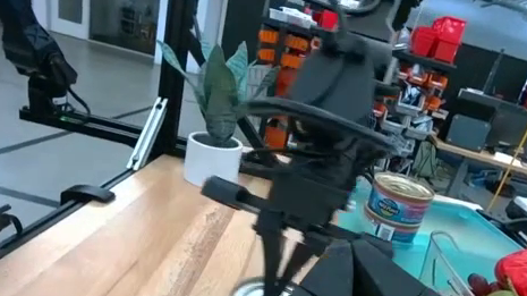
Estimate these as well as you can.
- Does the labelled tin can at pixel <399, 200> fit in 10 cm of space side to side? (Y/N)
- Y
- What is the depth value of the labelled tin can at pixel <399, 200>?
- 0.473 m
